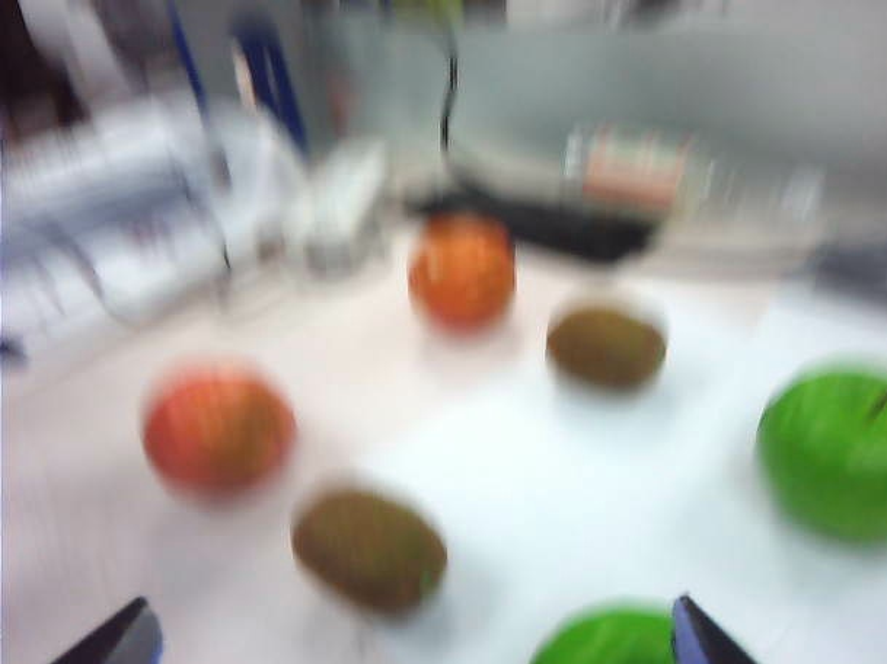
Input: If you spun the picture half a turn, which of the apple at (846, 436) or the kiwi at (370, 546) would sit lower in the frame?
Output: The apple.
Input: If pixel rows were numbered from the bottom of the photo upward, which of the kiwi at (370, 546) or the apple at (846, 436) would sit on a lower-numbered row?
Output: The kiwi.
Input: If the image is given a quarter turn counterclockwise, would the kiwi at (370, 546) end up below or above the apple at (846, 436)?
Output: Below.
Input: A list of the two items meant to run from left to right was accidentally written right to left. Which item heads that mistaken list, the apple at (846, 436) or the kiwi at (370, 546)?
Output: The apple.
